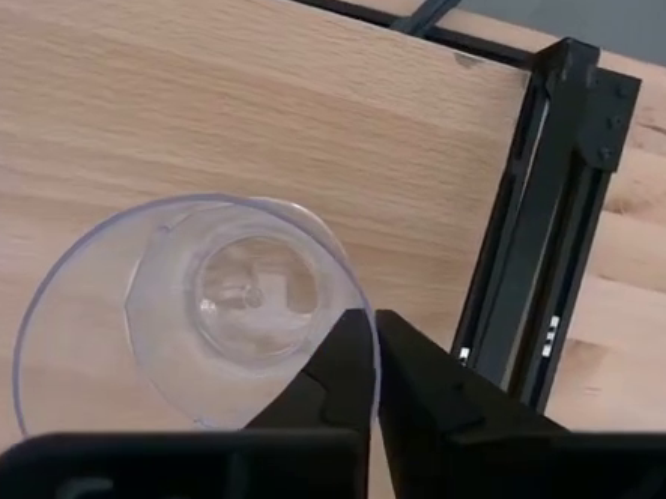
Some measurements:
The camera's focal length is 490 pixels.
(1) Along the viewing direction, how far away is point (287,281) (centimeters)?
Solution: It's roughly 17.9 cm from the lens.
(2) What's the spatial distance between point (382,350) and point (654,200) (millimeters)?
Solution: Around 331 mm.
